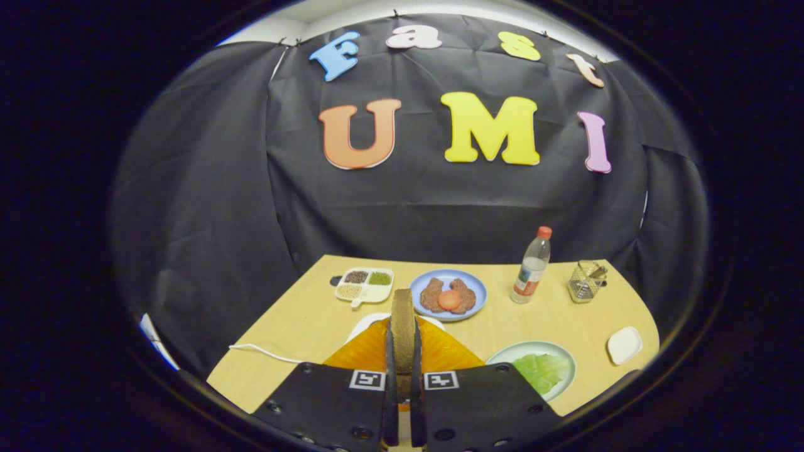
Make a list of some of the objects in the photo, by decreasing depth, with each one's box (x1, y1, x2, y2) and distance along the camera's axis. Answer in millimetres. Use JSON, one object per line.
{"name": "blue plate", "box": [410, 269, 487, 322], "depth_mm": 589}
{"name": "yellow letter M", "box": [441, 92, 540, 165], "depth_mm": 566}
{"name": "white divided tray", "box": [335, 267, 394, 309], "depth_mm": 524}
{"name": "brown meat patty", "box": [420, 278, 444, 313], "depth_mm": 501}
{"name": "brown meat patty", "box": [450, 278, 476, 315], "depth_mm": 483}
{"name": "red tomato slice", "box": [438, 289, 460, 311], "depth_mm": 470}
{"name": "clear plastic bottle", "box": [510, 226, 552, 304], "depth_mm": 401}

